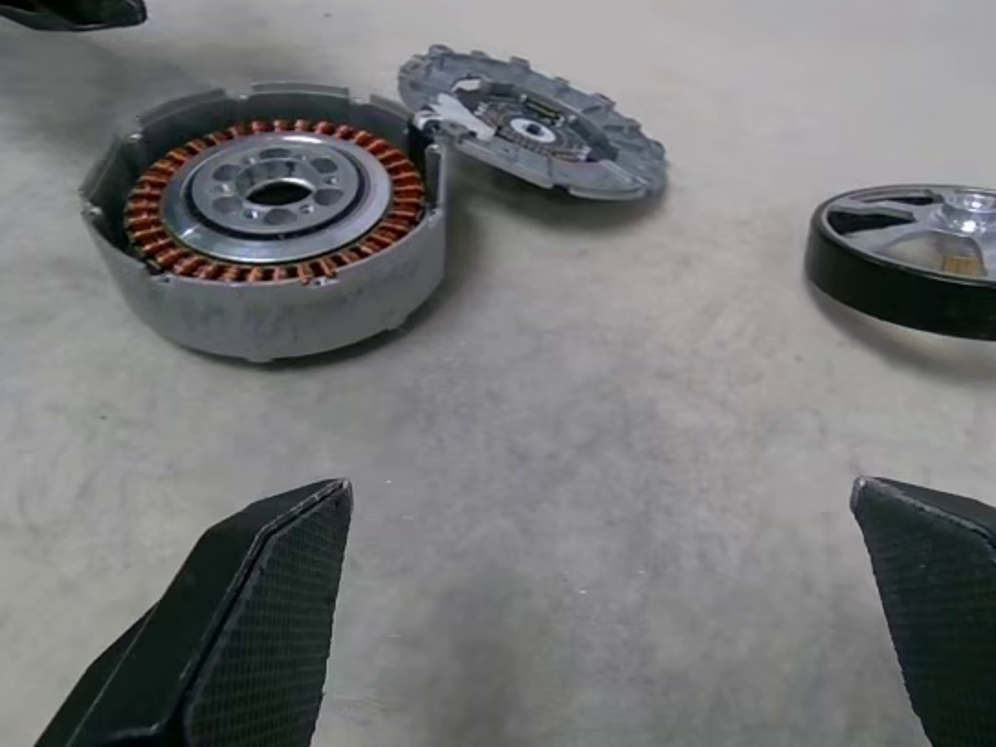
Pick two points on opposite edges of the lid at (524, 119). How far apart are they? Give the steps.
Real size ~ 8.3 cm
Endpoints: (402, 66), (664, 180)
Size in pixels = sqrt((664 - 402)**2 + (180 - 66)**2) = 286 px
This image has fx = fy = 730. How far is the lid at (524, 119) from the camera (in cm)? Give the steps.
Distance = focal length * real size / size in pixels = 730 * 8.3 / 286 = 21.2 cm
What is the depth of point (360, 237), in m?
0.167
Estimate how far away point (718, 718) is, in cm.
12.0
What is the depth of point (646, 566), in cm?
13.7
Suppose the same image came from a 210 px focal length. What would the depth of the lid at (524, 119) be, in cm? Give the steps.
Distance = focal length * real size / size in pixels = 210 * 8.3 / 286 = 6.1 cm
